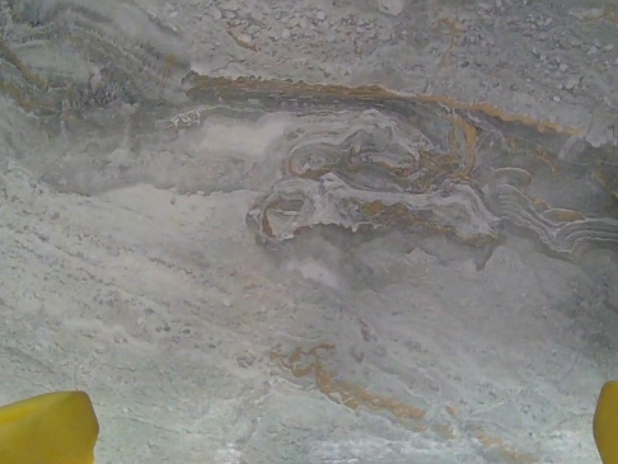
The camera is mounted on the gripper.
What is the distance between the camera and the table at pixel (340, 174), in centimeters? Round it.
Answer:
21cm.
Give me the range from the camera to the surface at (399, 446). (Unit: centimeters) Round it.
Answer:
22cm.
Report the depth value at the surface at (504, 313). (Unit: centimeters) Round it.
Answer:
21cm.
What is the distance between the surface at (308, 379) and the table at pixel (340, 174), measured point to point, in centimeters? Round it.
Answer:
9cm.
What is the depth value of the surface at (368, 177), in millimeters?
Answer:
207mm.
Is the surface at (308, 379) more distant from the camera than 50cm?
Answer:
No.
